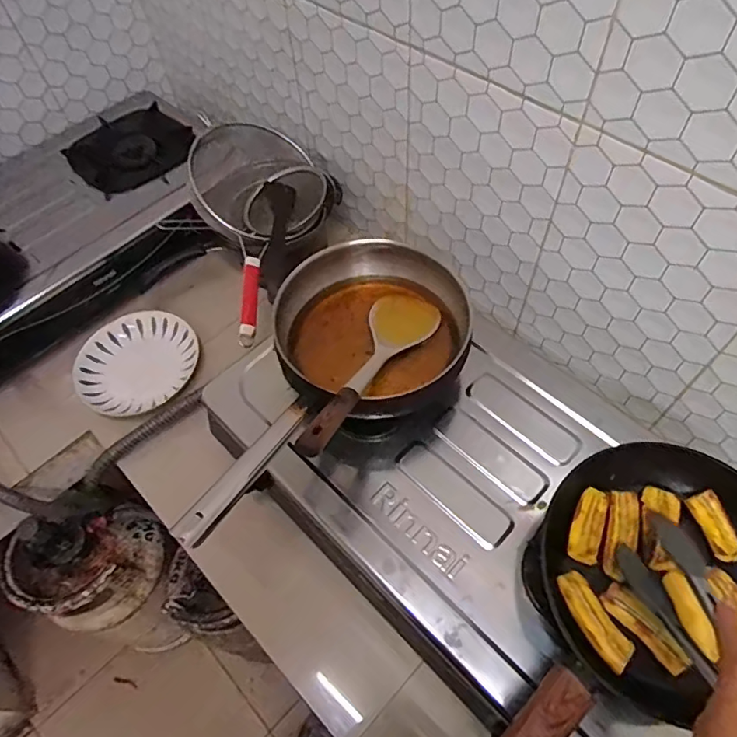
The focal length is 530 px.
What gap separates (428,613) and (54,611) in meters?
0.726

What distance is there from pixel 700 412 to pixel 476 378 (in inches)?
11.84

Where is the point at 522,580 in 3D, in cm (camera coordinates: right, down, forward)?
(17.3, 23.8, 59.6)

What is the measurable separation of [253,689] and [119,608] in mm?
498

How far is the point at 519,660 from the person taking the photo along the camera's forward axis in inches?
22.64

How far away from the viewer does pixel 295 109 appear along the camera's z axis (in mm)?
991

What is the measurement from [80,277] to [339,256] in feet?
1.585

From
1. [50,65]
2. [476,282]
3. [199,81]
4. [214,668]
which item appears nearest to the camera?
[476,282]

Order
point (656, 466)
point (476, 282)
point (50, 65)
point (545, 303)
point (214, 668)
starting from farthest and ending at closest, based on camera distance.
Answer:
point (214, 668) > point (50, 65) > point (476, 282) > point (545, 303) > point (656, 466)

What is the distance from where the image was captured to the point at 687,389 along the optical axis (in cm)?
70.3

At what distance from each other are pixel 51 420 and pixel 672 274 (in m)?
1.047

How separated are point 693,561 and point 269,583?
0.609m

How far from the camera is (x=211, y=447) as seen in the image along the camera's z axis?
3.009 ft

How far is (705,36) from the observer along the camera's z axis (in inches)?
17.38

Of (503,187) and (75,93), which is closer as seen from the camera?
(503,187)

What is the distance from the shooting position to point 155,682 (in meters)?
1.383

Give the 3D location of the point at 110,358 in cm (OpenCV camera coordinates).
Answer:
(-45.7, -1.7, 94.1)

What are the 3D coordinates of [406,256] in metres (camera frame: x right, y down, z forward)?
(0.052, -0.150, 0.713)

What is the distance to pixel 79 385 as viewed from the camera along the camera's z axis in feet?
2.913

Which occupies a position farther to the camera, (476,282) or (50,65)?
(50,65)

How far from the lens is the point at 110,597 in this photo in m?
1.008

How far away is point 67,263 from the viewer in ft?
2.987

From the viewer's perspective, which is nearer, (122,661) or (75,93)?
(75,93)
